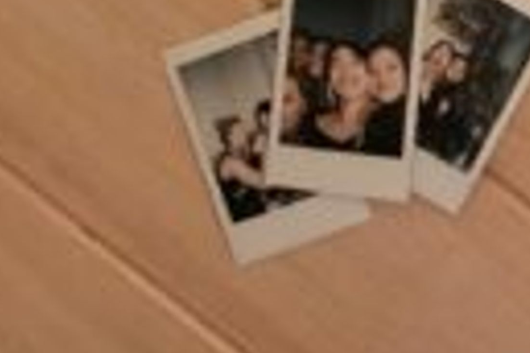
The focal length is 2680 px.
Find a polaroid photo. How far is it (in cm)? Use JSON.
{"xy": [473, 72], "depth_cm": 99.4}
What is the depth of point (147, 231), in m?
0.980
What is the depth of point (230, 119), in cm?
98.7
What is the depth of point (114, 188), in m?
0.982
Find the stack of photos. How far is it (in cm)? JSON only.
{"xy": [355, 93], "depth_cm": 99.3}
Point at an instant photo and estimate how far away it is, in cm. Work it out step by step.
Position in the image: (245, 139)
Opposite edges: (208, 37), (287, 248)
Apparent size = √((287 − 208)² + (248 − 37)²) = 225 px
Real size ≈ 8.3 cm
Distance from the camera = focal length × real size / apparent size = 2680 × 8.3 / 225 = 98.9 cm
